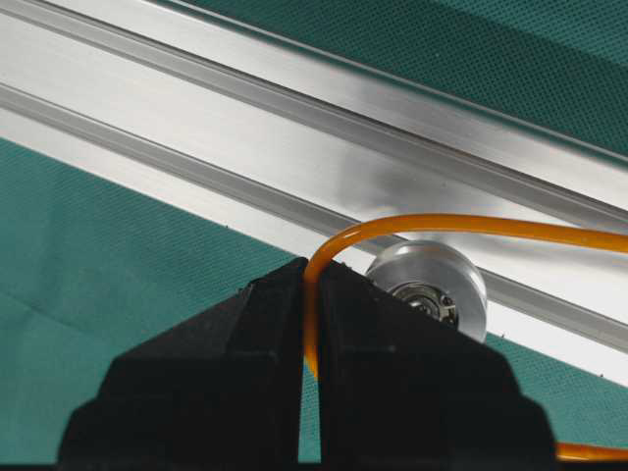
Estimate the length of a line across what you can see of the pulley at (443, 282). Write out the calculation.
Real span ≈ 2.7 cm
Opposite edges: (382, 251), (486, 305)
Span in the image = √((486 - 382)² + (305 - 251)²) = 117 px
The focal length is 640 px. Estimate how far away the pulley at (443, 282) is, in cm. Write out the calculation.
Distance = focal length · real span / span in the image = 640 · 2.7 / 117 = 14.8 cm
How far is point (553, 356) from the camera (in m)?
0.18
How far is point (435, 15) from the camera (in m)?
0.18
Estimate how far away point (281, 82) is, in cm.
17.1
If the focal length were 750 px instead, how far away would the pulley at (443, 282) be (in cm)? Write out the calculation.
Distance = focal length · real span / span in the image = 750 · 2.7 / 117 = 17.3 cm
